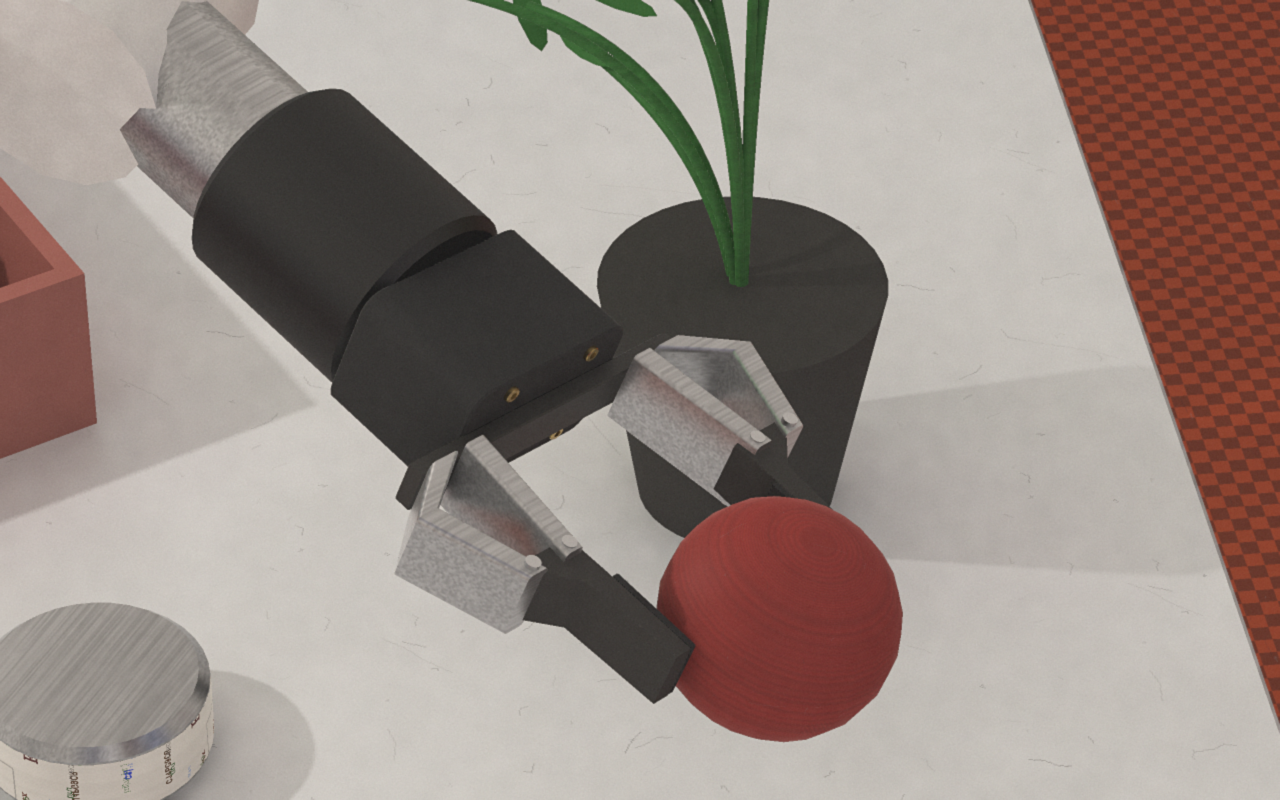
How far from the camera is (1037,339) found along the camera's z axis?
181.5 centimetres

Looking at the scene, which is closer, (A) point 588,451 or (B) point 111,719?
(B) point 111,719

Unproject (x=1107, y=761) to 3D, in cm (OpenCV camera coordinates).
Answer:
(17.1, 13.2, 162.3)

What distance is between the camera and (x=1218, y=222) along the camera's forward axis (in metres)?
3.030

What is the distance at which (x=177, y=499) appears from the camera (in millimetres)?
1731

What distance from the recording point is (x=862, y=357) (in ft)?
5.466

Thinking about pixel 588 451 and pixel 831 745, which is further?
pixel 588 451

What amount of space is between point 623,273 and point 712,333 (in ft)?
0.161

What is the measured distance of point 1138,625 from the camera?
168.0cm

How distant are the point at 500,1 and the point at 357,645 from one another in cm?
24.8

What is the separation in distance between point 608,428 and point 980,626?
0.598 feet

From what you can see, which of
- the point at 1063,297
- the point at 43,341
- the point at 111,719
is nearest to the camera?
the point at 111,719

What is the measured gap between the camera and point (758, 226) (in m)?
1.707

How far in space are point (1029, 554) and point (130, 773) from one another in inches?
14.32

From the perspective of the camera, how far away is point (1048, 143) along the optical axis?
192.1 centimetres

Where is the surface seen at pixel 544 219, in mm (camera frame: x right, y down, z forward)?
(-40, -76, 1874)

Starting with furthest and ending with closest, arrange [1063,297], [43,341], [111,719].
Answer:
[1063,297]
[43,341]
[111,719]

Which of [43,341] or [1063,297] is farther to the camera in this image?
[1063,297]

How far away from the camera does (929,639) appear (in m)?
1.673

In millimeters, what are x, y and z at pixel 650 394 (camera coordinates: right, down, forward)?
(3, -2, 1267)

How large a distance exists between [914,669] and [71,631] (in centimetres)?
31.3

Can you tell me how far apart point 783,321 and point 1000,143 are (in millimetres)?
291

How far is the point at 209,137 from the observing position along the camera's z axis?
126.9 cm
